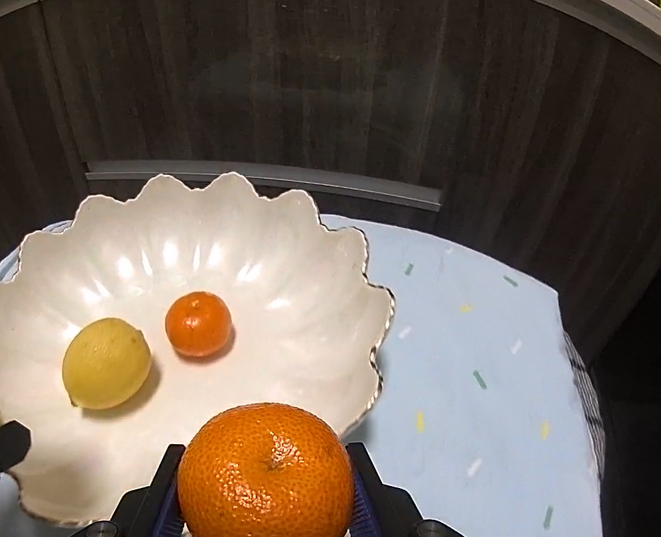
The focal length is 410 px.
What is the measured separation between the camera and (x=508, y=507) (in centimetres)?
20.9

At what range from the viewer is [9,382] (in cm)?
20.3

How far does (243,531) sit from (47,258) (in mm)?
294

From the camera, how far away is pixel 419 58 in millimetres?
457

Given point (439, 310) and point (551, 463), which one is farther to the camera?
point (439, 310)

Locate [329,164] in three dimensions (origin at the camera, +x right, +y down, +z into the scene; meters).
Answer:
(0.001, -0.150, 0.577)

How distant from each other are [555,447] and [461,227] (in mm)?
418

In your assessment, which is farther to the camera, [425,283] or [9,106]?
[9,106]

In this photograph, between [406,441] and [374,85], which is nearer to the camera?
[406,441]

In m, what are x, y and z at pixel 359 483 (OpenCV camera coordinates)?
(0.008, 0.051, 0.088)

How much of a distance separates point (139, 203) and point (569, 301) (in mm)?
704

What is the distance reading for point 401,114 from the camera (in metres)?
0.512

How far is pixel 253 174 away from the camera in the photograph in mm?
593

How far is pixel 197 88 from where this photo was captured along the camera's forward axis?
1.677 feet

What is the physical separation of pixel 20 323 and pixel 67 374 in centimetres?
8.0

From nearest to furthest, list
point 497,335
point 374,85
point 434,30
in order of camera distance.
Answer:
point 497,335 → point 434,30 → point 374,85

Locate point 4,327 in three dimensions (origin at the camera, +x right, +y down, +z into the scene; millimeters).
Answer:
(-230, 32, 222)

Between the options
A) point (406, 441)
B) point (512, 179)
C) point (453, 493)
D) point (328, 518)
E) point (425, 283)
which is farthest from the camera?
point (512, 179)

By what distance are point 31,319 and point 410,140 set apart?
0.487 meters

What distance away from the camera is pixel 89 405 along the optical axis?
0.207 metres

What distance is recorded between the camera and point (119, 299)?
0.302 metres

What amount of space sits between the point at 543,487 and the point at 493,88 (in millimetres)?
450

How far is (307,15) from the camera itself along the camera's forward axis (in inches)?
17.13
